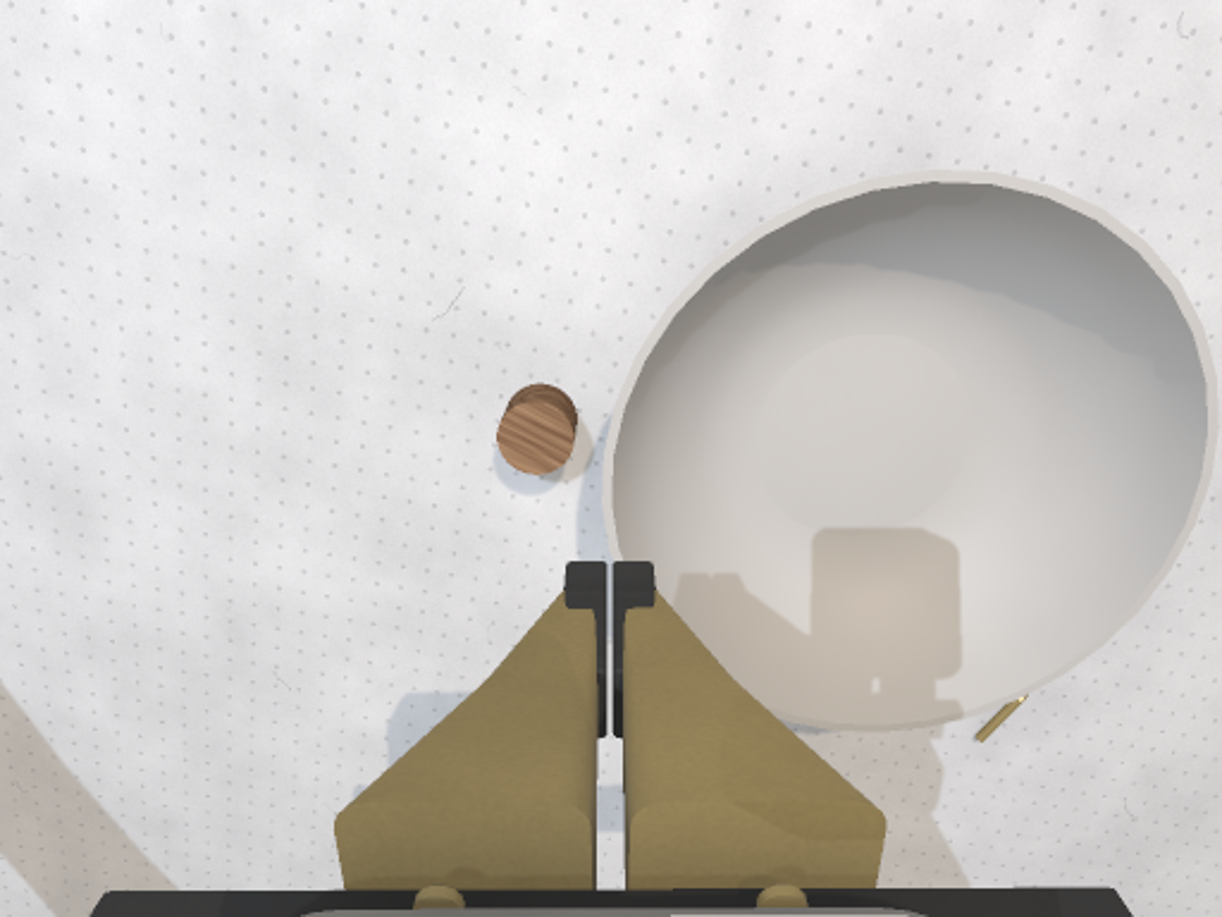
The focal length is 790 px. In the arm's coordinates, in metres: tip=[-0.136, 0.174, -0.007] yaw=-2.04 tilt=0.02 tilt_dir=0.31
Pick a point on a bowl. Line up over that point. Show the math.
Bowl: pixel (915, 447)
Going straight down, the gripper lands at: (613, 444)
Offset right in the image: about 0.105 m
Offset up in the image: about -0.017 m
Image right, in the arm's axes = (cos(yaw), sin(yaw)) = (cos(-2.04), sin(-2.04)) = (-0.452, -0.892)
Image up, in the arm's axes = (-sin(yaw), cos(yaw)) = (0.892, -0.452)
Move = offset right * image right + offset up * image up = 0.105 * (-0.452, -0.892) + (-0.017) * (0.892, -0.452) = (-0.063, -0.086) m
Goal = tip + move = (-0.136, 0.174) + (-0.063, -0.086) = (-0.199, 0.088) m
Length of the move = sqrt((-0.063)^2 + (-0.086)^2) = 0.107 m
Lined up before moving (within 0.02 m)? 0.107 >= 0.02, so no
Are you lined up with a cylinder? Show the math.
Cylinder: pixel (538, 428)
Going straight down, the gripper lands at: (613, 444)
Offset right in the image: about -0.025 m
Offset up in the image: about -0.005 m (measured in the arm's xy plane; from this camera angle, the point appears above the landing spot)
Image right, in the arm's axes = (cos(yaw), sin(yaw)) = (cos(-2.04), sin(-2.04)) = (-0.452, -0.892)
Image up, in the arm's axes = (-sin(yaw), cos(yaw)) = (0.892, -0.452)
Move = offset right * image right + offset up * image up = -0.025 * (-0.452, -0.892) + (-0.005) * (0.892, -0.452) = (0.007, 0.025) m
Goal = tip + move = (-0.136, 0.174) + (0.007, 0.025) = (-0.129, 0.199) m
Length of the move = sqrt(0.007^2 + 0.025^2) = 0.026 m
Lined up (within 0.02 m)? 0.026 >= 0.02, so no
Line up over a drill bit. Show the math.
Drill bit: pixel (998, 719)
Going straight down, the gripper lands at: (613, 444)
Offset right in the image: about 0.156 m
Offset up in the image: about -0.135 m
Image right, in the arm's axes = (cos(yaw), sin(yaw)) = (cos(-2.04), sin(-2.04)) = (-0.452, -0.892)
Image up, in the arm's axes = (-sin(yaw), cos(yaw)) = (0.892, -0.452)
Move = offset right * image right + offset up * image up = 0.156 * (-0.452, -0.892) + (-0.135) * (0.892, -0.452) = (-0.191, -0.078) m
Goal = tip + move = (-0.136, 0.174) + (-0.191, -0.078) = (-0.327, 0.096) m
Length of the move = sqrt((-0.191)^2 + (-0.078)^2) = 0.206 m
Lined up before moving (within 0.02 m)? 0.206 >= 0.02, so no
